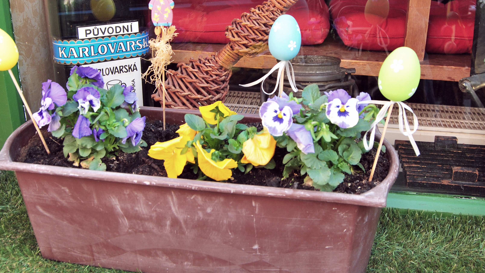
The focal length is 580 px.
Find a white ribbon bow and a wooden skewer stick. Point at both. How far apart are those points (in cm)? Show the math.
White ribbon bow: pixel (400, 121), depth ≈ 70.3 cm
Wooden skewer stick: pixel (29, 110), depth ≈ 74.8 cm
Offset across the image ≈ 46.9 cm
Depth offset = 74.8 - 70.3 = 4.5 cm
Total distance = sqrt(offset across the image^2 + depth offset^2) = sqrt(46.9^2 + 4.5^2) = 47.1 cm
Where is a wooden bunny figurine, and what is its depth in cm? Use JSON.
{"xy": [161, 2], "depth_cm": 78.5}
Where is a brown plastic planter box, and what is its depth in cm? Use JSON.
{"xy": [199, 223], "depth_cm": 69.5}
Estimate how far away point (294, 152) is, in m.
0.678
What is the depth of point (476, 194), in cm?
89.7
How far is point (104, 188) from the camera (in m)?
0.700
